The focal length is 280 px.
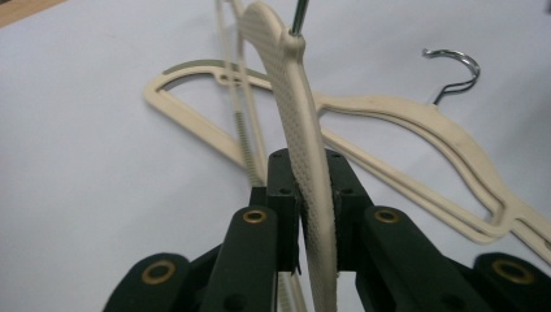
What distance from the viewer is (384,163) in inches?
8.18

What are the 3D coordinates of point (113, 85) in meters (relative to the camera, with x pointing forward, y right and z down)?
(0.261, -0.151, -0.066)

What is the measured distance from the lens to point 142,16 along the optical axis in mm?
308

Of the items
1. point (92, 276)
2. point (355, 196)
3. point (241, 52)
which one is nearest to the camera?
point (355, 196)

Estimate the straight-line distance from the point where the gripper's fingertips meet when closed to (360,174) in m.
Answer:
0.107

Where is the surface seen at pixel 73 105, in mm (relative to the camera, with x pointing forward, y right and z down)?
(252, -182, -45)

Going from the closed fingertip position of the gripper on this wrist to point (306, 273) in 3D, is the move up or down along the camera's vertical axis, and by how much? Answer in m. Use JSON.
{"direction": "down", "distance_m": 0.066}

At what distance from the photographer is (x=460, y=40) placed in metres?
0.267

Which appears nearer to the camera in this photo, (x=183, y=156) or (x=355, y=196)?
(x=355, y=196)

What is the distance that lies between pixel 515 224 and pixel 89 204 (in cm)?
29.5

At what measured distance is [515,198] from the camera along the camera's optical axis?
0.629 ft

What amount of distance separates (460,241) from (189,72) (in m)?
0.250

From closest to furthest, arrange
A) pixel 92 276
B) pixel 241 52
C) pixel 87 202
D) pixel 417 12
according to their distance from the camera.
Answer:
pixel 92 276, pixel 87 202, pixel 241 52, pixel 417 12

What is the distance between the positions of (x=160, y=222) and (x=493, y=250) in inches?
8.67

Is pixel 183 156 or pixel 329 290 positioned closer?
pixel 329 290

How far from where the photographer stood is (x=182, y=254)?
186 mm

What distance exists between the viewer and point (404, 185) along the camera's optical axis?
20.0cm

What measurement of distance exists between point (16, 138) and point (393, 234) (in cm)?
30.4

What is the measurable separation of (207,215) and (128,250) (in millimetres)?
57

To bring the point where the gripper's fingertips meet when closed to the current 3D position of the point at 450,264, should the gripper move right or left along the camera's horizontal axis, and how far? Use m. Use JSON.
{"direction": "right", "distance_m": 0.025}

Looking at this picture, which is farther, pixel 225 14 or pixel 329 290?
pixel 225 14

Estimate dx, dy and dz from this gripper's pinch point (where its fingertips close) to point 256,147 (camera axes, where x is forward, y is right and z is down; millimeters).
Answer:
(107, -24, -14)

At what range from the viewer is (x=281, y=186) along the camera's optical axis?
0.085m

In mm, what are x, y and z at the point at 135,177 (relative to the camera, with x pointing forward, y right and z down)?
(215, -107, 16)

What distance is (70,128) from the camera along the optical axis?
0.240 m

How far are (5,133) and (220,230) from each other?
212mm

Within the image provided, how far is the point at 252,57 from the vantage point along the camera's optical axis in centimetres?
26.9
